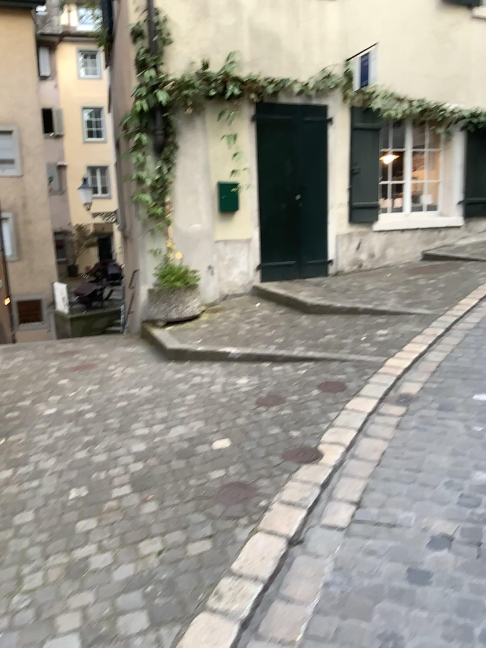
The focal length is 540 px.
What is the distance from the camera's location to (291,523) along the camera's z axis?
2.24 meters

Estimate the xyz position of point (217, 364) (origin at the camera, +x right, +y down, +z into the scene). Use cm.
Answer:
(-23, 36, 466)

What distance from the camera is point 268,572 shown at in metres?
2.00

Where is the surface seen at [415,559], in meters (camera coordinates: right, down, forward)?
(0.63, 0.88, 2.01)

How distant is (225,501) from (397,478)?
2.70ft

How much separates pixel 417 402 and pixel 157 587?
206 cm

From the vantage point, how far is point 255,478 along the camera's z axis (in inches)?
102

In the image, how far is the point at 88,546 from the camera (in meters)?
2.21

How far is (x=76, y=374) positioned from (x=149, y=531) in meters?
2.84

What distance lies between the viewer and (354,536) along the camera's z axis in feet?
7.17

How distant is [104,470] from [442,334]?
3066mm

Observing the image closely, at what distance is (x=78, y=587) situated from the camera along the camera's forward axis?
6.51 ft

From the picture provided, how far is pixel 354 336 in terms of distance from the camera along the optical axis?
4.76 m

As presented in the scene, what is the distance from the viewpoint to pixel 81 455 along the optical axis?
305 cm

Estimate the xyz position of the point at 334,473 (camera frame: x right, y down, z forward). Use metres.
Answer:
(0.44, 0.74, 2.66)

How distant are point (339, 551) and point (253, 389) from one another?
5.98ft

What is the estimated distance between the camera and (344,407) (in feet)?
11.0

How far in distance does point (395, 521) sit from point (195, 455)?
3.63 ft

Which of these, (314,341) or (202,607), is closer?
(202,607)
